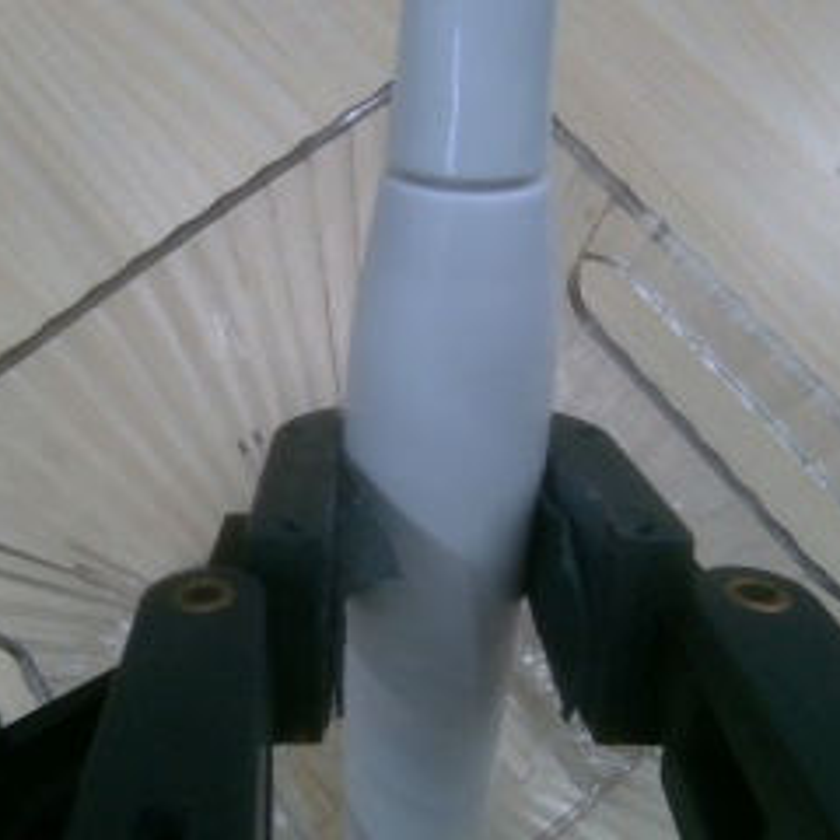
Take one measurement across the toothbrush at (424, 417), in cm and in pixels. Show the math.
Physical size ≈ 2.3 cm
Endpoints: (344, 413), (547, 425)
Size in pixels = sqrt((547 - 344)^2 + (425 - 413)^2) = 203 px
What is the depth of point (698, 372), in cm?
20.5
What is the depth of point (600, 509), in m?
0.077
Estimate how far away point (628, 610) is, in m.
0.073
